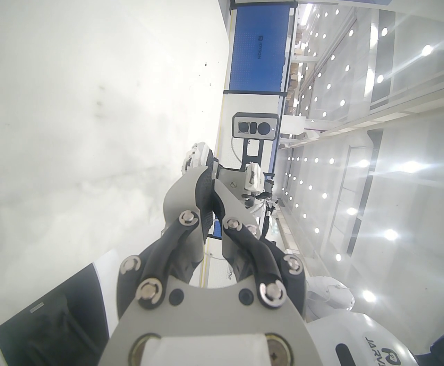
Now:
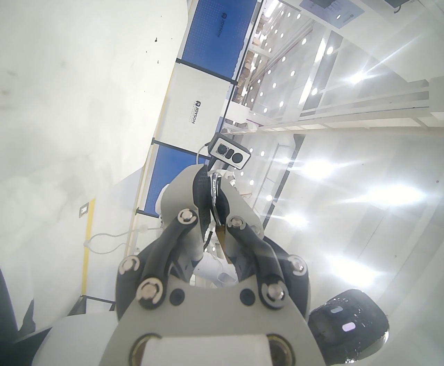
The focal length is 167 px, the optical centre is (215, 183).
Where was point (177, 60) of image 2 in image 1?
[225, 91]
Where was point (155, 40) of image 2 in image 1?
[205, 64]
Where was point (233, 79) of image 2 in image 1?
[281, 91]
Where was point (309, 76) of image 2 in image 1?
[369, 65]
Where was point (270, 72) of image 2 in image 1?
[320, 75]
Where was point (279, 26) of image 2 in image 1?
[319, 29]
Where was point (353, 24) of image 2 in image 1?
out of view
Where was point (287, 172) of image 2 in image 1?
[369, 176]
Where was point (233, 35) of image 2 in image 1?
[273, 53]
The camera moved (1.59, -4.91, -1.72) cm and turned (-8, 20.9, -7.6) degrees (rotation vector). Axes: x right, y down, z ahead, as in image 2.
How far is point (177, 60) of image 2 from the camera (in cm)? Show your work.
Same point in image 1: (225, 91)
Lens distortion: small
Corrected for the turn = (225, 91) rotated by (8, -20.9, 7.6) degrees = (176, 52)
Shift in y = 52 - 60 = -8 px, too small to triangulate
Estimated depth ~ 264.7 cm
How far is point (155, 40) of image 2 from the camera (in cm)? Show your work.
Same point in image 1: (205, 64)
Lens distortion: too large to triangulate
Estimated depth ~ 39.2 cm
